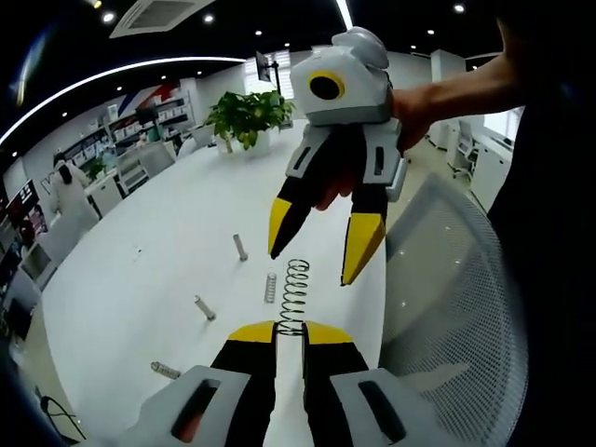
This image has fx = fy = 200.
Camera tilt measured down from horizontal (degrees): 37 degrees
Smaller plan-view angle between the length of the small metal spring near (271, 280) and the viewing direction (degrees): 4 degrees
